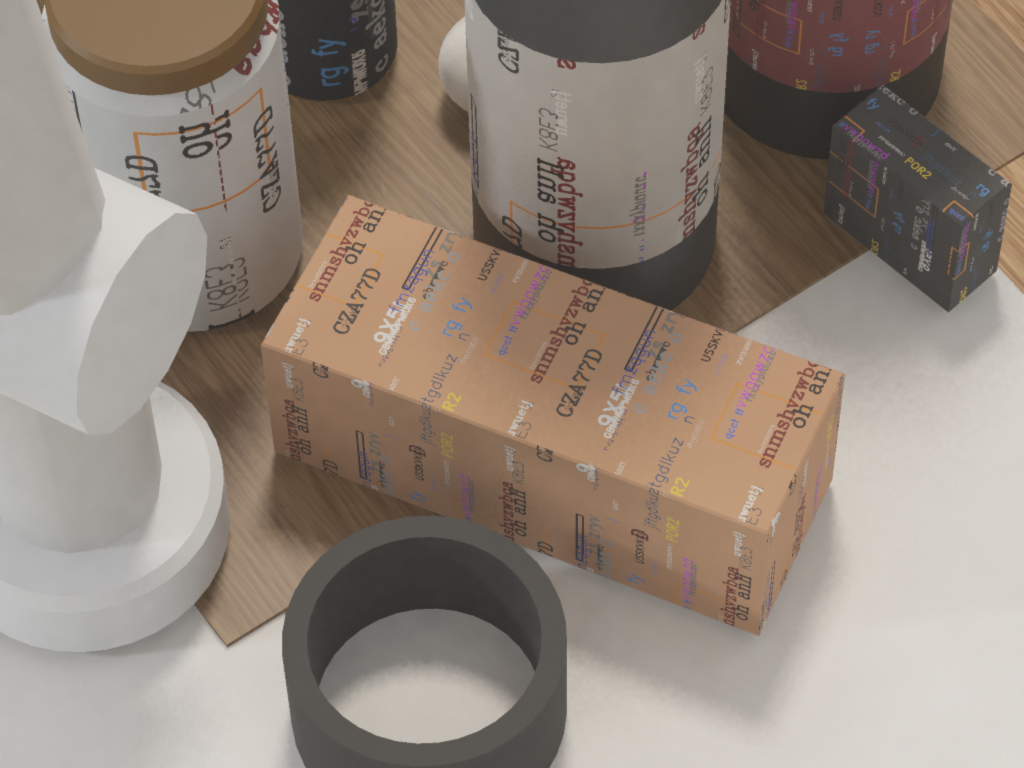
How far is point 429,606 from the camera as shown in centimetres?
122.4

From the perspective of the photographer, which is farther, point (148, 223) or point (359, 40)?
point (359, 40)

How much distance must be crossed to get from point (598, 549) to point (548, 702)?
7.8 cm

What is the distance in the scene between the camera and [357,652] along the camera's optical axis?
121.6cm

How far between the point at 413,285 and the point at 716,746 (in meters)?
0.184

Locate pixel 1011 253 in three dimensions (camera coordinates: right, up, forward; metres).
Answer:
(0.335, 0.087, 2.413)

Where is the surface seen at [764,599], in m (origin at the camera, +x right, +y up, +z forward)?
(0.084, -0.072, 1.197)

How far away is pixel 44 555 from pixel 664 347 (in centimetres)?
21.7

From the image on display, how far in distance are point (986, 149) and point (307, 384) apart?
283 mm

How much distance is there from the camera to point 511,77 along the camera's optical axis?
1.176 meters

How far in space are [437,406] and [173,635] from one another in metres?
0.124

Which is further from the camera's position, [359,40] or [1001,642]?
[359,40]

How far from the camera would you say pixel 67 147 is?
1026mm

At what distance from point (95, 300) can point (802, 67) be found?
1.068 feet

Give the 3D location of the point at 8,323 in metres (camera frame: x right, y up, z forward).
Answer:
(-0.150, 0.018, 1.073)

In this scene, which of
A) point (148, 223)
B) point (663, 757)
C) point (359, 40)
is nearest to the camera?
point (148, 223)

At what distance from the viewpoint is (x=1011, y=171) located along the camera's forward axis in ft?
8.039

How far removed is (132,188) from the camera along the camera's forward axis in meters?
1.099

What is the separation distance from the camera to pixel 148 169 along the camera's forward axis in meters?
1.197

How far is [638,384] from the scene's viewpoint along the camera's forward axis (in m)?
1.189

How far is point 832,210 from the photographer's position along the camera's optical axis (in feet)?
4.273

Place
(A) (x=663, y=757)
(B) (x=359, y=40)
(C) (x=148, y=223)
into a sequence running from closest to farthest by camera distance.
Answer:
(C) (x=148, y=223)
(A) (x=663, y=757)
(B) (x=359, y=40)
